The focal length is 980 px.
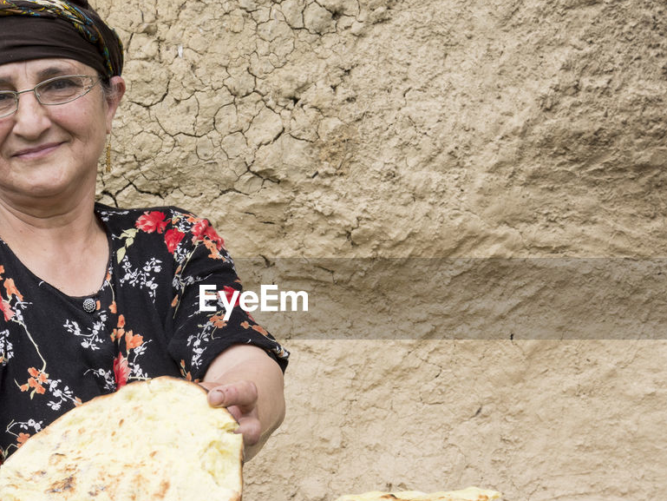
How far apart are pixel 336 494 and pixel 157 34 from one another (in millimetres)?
1534

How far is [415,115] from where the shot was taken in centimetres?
303

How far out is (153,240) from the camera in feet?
5.69

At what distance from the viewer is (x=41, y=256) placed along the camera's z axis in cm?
166

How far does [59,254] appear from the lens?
5.51 feet

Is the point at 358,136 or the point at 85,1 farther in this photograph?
the point at 358,136

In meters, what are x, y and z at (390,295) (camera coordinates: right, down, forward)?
(0.18, 0.15, 3.14)

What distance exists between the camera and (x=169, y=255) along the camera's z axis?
1713 millimetres

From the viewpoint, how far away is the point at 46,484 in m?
1.37

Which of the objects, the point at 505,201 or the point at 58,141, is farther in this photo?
the point at 505,201

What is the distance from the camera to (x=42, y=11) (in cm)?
159

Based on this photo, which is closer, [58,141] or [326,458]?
[58,141]

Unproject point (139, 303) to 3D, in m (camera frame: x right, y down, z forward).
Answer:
(-0.33, 0.09, 1.66)

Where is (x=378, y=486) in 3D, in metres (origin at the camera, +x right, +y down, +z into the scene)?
(0.14, 0.76, 3.11)

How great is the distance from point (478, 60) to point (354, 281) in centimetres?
78

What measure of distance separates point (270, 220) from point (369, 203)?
0.31 metres

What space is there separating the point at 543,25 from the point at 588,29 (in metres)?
0.14

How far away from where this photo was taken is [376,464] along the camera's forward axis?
313 centimetres

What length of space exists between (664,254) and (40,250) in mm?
2197

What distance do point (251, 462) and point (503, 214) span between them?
1.11 m

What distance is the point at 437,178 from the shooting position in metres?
3.04
